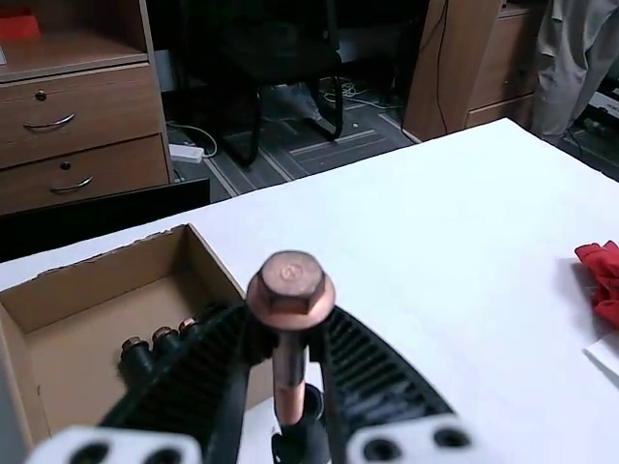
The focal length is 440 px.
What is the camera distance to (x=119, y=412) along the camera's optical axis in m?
0.083

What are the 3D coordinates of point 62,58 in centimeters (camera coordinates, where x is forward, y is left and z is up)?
(82.9, 45.2, 31.9)

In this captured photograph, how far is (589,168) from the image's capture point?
537 millimetres

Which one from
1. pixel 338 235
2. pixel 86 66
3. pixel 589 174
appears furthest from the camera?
pixel 86 66

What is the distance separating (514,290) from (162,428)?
0.376 metres

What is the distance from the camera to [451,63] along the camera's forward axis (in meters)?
1.346

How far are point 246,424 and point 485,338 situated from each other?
0.197 meters

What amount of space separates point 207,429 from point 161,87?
155.3 cm

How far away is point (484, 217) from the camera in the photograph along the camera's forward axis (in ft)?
1.502

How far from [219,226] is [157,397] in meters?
0.333

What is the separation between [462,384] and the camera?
322 mm

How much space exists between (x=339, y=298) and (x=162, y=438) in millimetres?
299

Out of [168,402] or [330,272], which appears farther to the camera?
[330,272]

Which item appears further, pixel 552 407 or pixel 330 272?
pixel 330 272

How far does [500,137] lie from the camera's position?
57.1cm

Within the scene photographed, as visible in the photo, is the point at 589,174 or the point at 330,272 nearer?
the point at 330,272

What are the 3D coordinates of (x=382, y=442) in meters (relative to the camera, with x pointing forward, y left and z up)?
(0.070, -0.013, -0.034)

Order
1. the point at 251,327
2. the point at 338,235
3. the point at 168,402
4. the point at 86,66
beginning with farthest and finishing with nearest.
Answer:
the point at 86,66 > the point at 338,235 > the point at 251,327 > the point at 168,402

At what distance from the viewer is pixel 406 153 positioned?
531 mm

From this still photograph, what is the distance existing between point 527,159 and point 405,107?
1.218 m

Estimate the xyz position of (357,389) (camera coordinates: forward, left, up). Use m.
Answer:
(0.085, -0.011, -0.031)

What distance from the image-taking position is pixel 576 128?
5.517 feet

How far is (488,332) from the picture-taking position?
1.170ft
